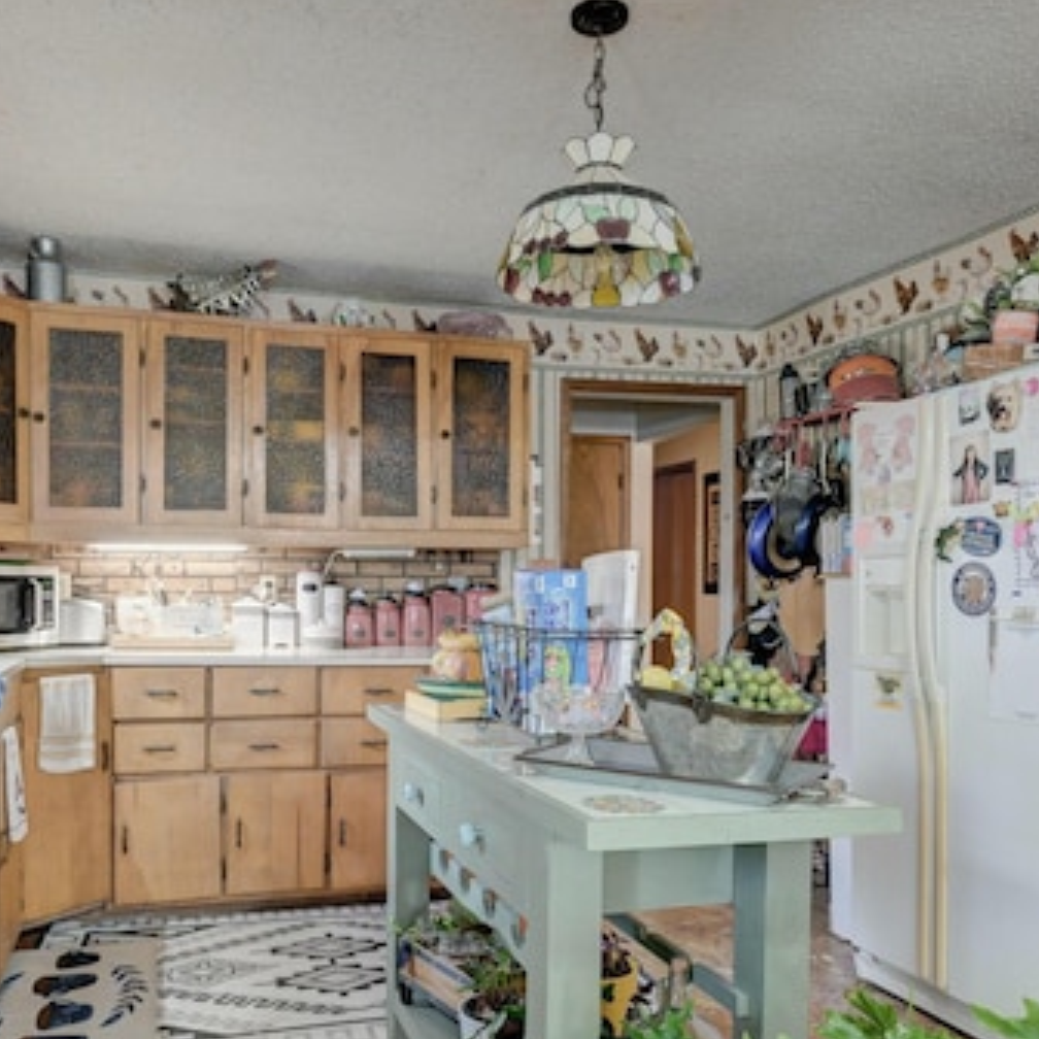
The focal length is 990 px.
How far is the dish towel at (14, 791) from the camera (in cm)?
276.2
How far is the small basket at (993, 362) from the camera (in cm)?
266.0
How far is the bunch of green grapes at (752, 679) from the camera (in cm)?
141.7
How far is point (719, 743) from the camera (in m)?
1.431
